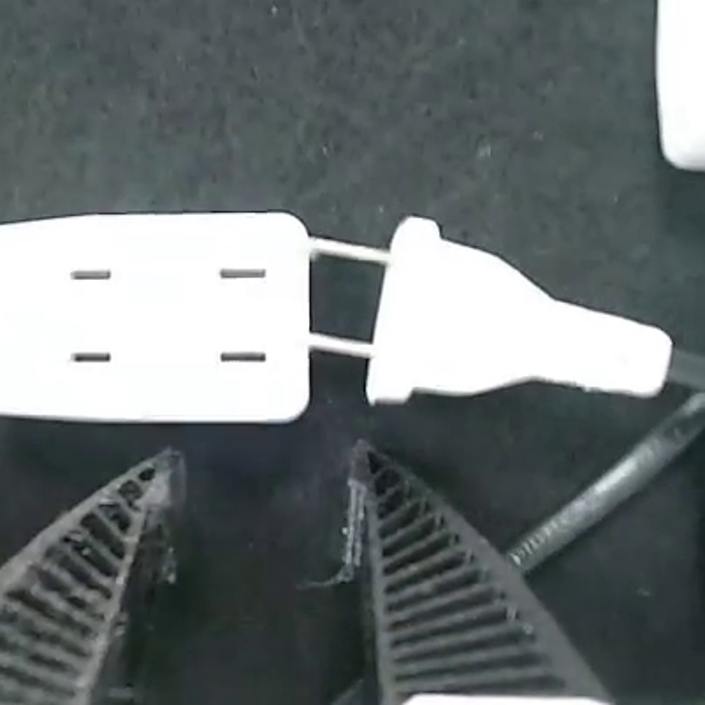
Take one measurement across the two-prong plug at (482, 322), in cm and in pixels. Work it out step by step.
True size ≈ 4.2 cm
Endpoints: (379, 308), (671, 349)
Size in pixels = √((671 - 379)² + (349 - 308)²) = 295 px
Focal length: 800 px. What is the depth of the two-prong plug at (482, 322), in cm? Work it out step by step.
Depth = focal length × true size / size in pixels = 800 × 4.2 / 295 = 11.4 cm
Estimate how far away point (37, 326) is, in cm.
11.8
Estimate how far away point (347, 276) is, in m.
0.134
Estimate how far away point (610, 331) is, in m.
0.115
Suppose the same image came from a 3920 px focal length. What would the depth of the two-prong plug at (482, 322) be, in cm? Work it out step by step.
Depth = focal length × true size / size in pixels = 3920 × 4.2 / 295 = 55.8 cm
